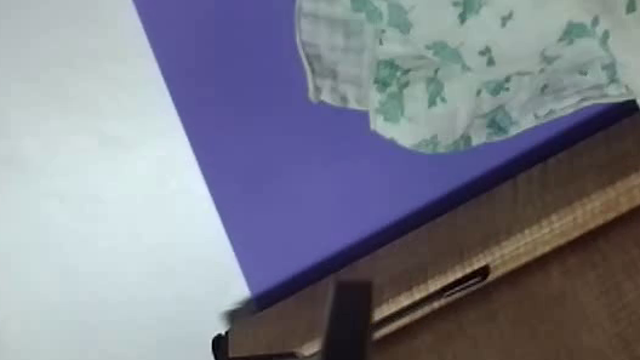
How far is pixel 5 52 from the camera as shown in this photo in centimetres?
37.1

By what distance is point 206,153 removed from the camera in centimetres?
38.2

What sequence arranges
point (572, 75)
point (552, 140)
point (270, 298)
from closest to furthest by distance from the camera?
1. point (572, 75)
2. point (552, 140)
3. point (270, 298)

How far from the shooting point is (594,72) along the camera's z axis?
1.042 ft

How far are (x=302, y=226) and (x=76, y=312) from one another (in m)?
0.111

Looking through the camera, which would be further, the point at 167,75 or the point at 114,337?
the point at 114,337

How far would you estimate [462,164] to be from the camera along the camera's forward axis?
1.233ft

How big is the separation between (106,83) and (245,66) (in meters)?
0.057

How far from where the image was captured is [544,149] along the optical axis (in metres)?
0.370

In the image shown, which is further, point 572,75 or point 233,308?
point 233,308

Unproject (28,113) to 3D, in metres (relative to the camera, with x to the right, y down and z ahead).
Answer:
(-0.118, -0.027, 0.380)

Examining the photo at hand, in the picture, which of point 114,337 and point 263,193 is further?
point 114,337

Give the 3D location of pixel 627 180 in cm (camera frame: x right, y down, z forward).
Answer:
(11.5, 0.0, 32.5)

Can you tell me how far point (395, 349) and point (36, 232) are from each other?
16.5 cm

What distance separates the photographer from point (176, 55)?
36.8cm

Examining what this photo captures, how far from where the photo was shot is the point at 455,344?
1.123 feet

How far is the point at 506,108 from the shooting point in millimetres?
340

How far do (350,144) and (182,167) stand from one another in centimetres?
7.2

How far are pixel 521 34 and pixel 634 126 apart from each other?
71mm

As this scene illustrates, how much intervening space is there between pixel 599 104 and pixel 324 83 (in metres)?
0.114

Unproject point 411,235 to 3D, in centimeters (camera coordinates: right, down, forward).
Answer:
(3.9, 2.4, 37.1)

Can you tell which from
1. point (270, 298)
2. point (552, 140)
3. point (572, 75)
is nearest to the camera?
point (572, 75)

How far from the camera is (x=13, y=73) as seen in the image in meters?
0.374
